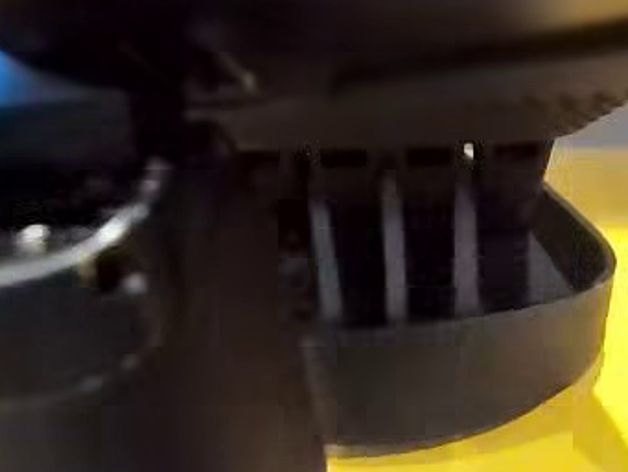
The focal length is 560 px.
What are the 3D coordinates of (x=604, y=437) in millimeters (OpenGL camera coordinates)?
(79, -55, -143)

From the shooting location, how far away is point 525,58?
0.059 metres

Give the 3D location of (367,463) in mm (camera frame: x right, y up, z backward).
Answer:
(15, -62, -147)

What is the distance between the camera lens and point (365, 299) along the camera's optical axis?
0.151 m

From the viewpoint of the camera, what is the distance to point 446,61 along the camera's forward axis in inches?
2.32

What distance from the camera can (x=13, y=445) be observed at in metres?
0.048

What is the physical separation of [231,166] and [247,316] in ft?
0.056

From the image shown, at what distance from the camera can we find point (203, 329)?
55 millimetres

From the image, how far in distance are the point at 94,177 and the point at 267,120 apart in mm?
21

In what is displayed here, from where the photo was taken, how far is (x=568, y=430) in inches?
5.80

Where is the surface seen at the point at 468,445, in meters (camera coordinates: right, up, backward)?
(0.043, -0.058, -0.148)

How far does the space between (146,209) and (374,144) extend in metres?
0.038

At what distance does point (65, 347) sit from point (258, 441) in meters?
0.026

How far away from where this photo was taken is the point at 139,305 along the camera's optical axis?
1.92 inches

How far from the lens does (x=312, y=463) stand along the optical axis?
76 millimetres

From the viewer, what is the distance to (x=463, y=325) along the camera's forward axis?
0.138m

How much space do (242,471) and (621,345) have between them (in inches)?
6.34
